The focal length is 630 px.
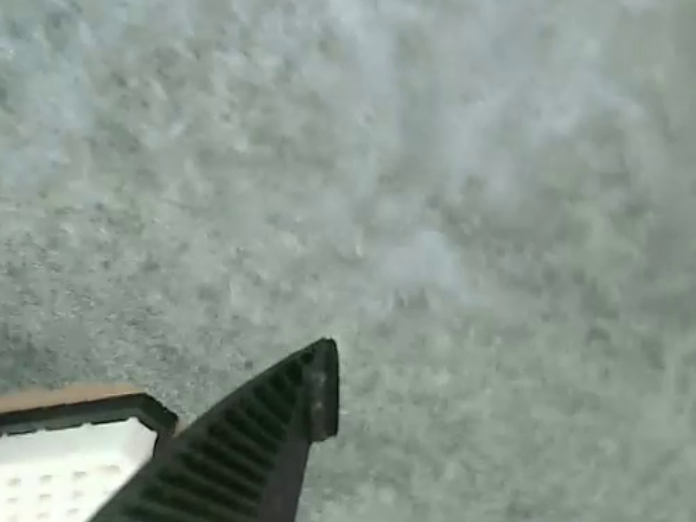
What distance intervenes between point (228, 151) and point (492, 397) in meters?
0.10

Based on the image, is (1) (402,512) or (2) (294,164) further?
(1) (402,512)

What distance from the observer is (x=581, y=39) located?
13.7 centimetres

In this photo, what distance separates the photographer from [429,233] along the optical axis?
0.536 ft

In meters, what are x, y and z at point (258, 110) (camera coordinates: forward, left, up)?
(0.152, 0.021, 0.036)

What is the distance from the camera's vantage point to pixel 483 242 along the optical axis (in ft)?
0.54

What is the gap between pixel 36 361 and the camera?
0.644ft

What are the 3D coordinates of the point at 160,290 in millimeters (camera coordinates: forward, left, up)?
(179, 52, -8)

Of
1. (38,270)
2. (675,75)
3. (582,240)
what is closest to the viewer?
(675,75)

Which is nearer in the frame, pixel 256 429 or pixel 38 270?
pixel 256 429

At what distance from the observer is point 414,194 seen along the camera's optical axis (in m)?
0.16

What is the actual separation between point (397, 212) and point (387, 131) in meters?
0.02

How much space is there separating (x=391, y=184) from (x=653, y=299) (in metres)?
0.08

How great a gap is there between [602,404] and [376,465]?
74 millimetres

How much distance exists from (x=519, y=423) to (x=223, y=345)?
0.306 feet

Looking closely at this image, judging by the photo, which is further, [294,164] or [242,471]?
[294,164]

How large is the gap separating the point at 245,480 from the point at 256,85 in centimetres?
9.3

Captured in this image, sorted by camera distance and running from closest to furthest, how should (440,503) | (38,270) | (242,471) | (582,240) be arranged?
(242,471) → (582,240) → (38,270) → (440,503)

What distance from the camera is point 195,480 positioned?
0.300 feet

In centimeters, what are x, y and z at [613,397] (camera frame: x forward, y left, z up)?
(18.3, -7.9, -4.1)

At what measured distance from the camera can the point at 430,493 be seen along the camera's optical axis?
0.686 feet

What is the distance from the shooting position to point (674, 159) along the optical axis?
0.483 feet

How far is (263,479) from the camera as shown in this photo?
0.308 feet
